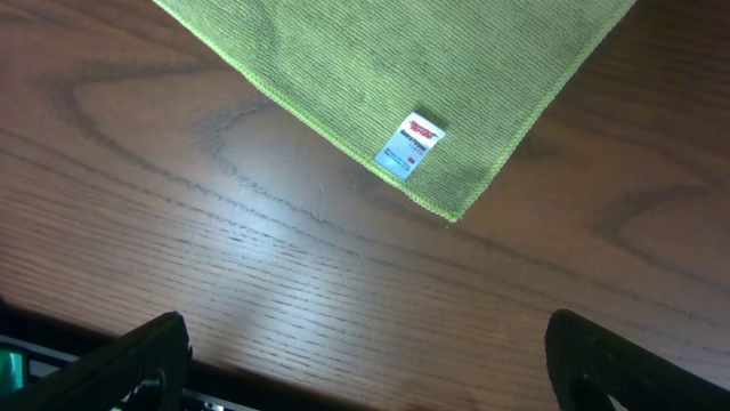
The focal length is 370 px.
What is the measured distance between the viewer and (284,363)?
255mm

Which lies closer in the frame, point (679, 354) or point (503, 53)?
point (503, 53)

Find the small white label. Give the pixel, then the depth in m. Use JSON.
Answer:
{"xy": [410, 145], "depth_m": 0.205}

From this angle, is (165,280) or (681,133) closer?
(681,133)

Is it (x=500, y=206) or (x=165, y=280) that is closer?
(x=500, y=206)

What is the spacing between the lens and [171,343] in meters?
0.088

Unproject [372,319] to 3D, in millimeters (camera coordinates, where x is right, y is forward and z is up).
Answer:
(7, 239, -74)

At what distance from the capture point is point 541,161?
0.205 metres

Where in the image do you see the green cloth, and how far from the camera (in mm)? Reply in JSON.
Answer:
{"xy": [388, 69], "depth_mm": 199}

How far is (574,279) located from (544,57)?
0.128 meters

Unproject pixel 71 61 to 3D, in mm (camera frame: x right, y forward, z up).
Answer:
(-173, 218, 85)

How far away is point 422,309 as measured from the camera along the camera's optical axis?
0.769 feet

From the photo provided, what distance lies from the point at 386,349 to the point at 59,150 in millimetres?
246

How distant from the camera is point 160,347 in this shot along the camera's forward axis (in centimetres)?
8.3

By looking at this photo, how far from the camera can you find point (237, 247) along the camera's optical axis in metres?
0.237

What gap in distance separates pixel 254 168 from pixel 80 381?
17.0cm

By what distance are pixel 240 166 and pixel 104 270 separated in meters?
0.127

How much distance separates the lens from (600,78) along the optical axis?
0.628 ft

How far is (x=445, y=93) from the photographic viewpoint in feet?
0.652
